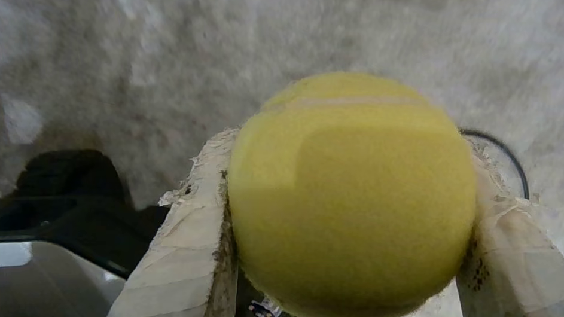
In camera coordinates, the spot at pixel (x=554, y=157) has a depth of 19 in.
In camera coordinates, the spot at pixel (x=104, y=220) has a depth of 14 in.
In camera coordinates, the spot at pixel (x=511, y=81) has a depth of 18 in.
